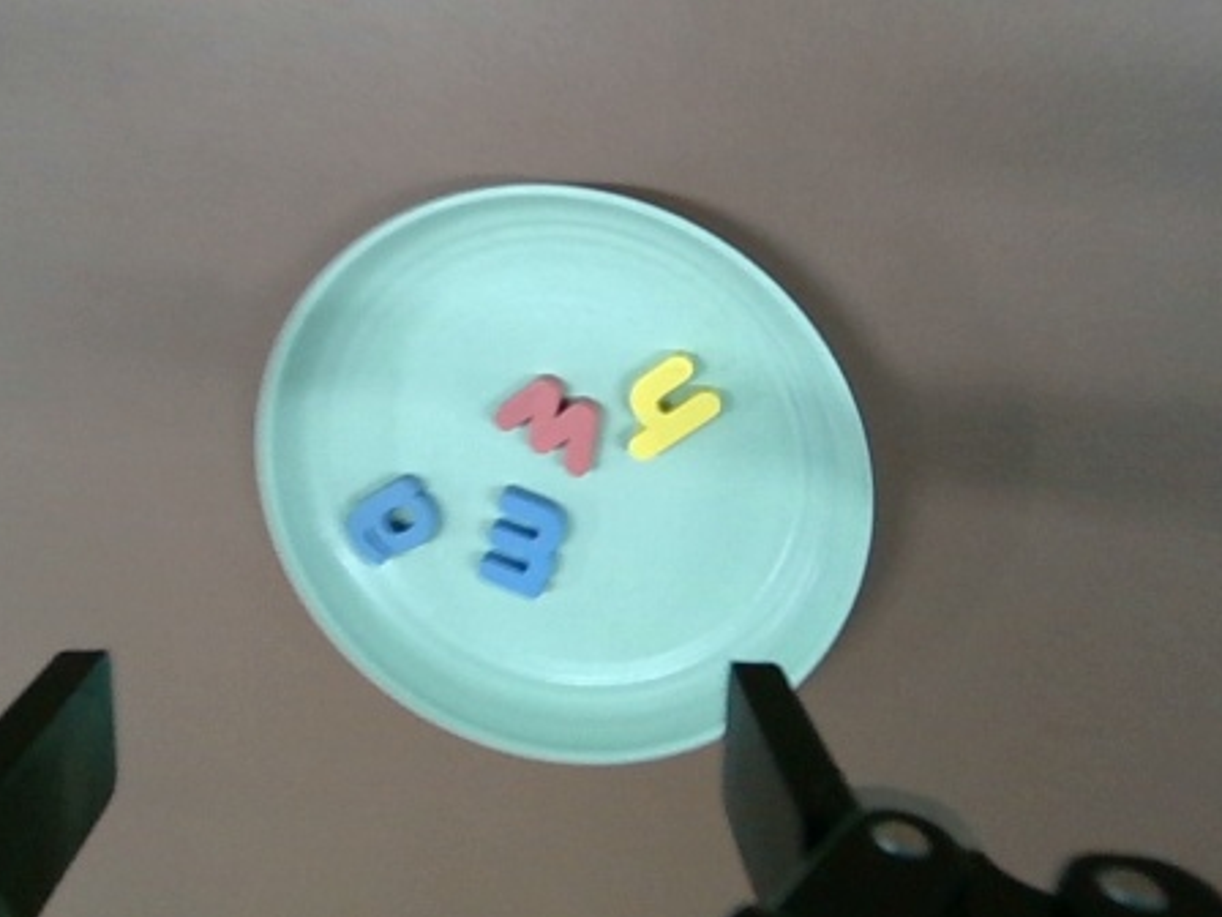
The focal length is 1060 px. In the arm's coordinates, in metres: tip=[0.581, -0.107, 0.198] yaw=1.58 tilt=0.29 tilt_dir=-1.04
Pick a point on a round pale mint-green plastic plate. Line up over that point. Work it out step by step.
Round pale mint-green plastic plate: at (754, 604)
Spot straight below the gripper: (605, 370)
Gap right in the picture ≈ 0.050 m
Gap up in the picture ≈ -0.075 m
Picture right, in the arm's axes = (cos(yaw), sin(yaw)) = (cos(1.58), sin(1.58)) = (-0.009, 1.000)
Picture up, in the arm's axes = (-sin(yaw), cos(yaw)) = (-1.000, -0.009)
Move = gap right × picture right + gap up × picture up = 0.050 × (-0.009, 1.000) + (-0.075) × (-1.000, -0.009) = (0.075, 0.051) m
Goal = tip + move = (0.581, -0.107) + (0.075, 0.051) = (0.656, -0.056) m
Length of the move = √(0.075² + 0.051²) = 0.091 m
Lined up before the move (within 0.02 m)? 0.091 ≥ 0.02, so no
